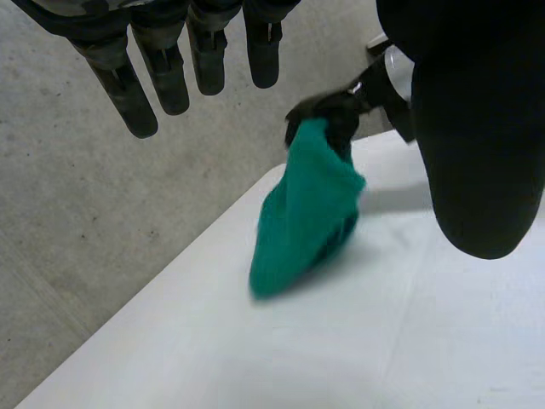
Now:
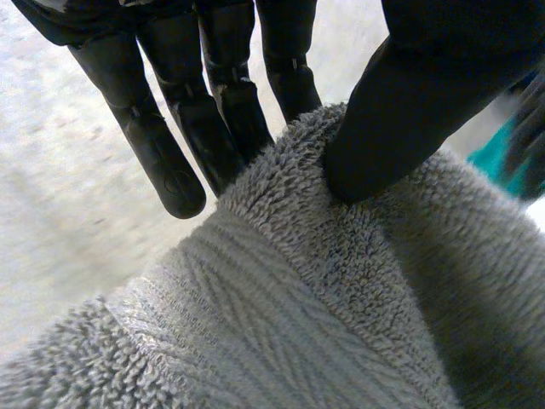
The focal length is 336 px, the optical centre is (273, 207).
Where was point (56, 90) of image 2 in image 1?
out of view
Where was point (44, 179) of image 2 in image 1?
out of view
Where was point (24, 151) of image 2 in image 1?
out of view
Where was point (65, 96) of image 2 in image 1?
out of view
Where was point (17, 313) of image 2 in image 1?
out of view
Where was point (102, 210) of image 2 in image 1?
out of view
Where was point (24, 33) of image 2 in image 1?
out of view
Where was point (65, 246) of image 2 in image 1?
out of view
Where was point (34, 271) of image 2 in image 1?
out of view
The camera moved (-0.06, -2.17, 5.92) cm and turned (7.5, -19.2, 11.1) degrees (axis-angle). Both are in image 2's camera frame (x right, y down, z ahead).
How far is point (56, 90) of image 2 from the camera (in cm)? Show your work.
Match in image 1: out of view, so can't triangulate
Estimated depth ≈ 63.1 cm
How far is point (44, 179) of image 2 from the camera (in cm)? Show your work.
Match in image 1: out of view, so can't triangulate
Estimated depth ≈ 57.2 cm
